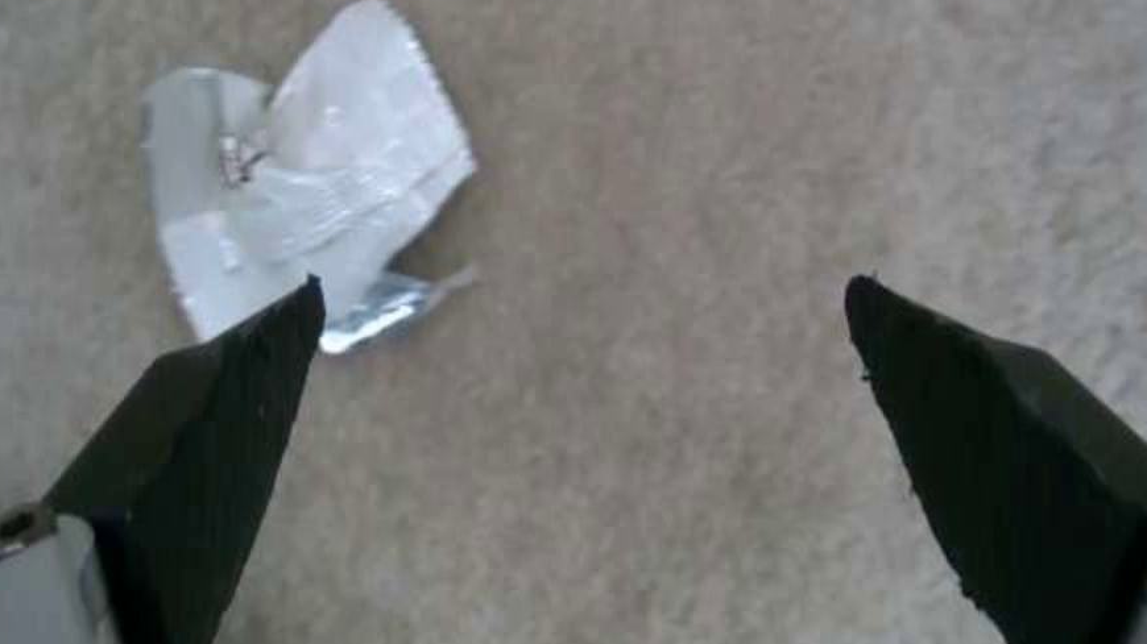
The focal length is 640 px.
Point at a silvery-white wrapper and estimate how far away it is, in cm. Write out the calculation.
Location: (318, 175)
Endpoints: (162, 247), (466, 133)
Size in pixels = sqrt((466 - 162)^2 + (247 - 133)^2) = 325 px
Actual size ≈ 8.2 cm
Depth = focal length * actual size / size in pixels = 640 * 8.2 / 325 = 16.1 cm
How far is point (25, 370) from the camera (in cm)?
18.6
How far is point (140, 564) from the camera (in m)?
0.07
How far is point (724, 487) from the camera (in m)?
0.21
